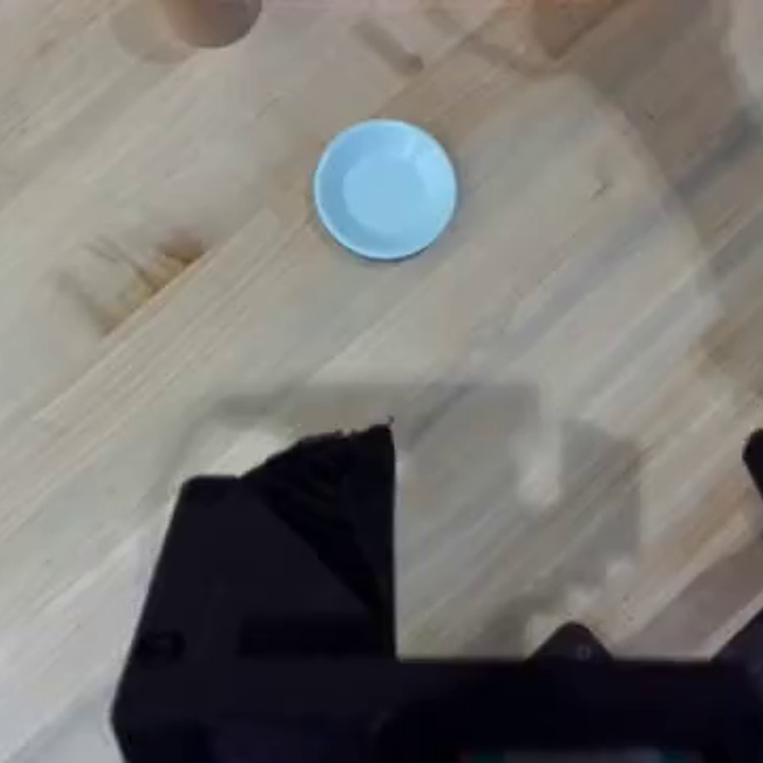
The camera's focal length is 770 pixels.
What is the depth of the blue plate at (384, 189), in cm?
42.7
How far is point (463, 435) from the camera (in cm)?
43.3
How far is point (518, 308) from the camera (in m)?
0.440
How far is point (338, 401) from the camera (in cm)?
43.0
